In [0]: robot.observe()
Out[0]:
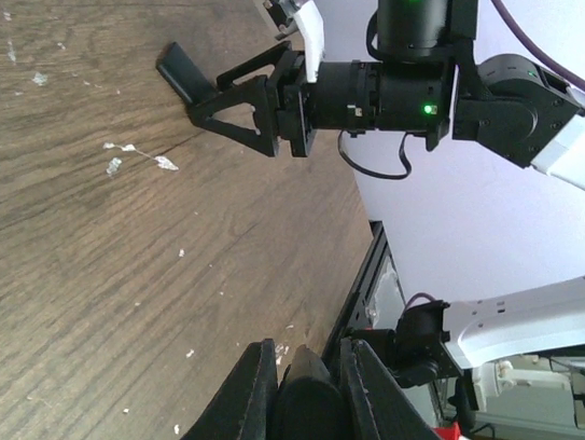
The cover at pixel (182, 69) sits 360 millimeters from the camera.
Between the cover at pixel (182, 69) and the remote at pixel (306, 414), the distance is 347 millimeters.
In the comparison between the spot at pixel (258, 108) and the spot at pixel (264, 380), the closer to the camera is the spot at pixel (264, 380).
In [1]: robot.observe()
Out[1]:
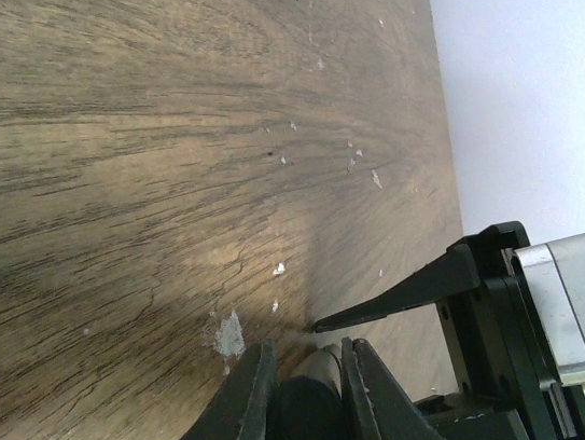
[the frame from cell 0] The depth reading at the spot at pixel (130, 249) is 295 millimeters.
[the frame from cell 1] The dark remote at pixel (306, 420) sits 67 millimeters from the camera.
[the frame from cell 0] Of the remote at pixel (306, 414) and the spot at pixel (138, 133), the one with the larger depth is the spot at pixel (138, 133).
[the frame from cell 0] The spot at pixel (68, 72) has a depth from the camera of 272 millimeters.
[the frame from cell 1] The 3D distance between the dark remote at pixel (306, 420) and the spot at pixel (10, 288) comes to 72 millimeters.
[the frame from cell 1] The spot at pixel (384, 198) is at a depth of 336 millimeters.
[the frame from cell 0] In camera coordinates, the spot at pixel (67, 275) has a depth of 252 millimeters.
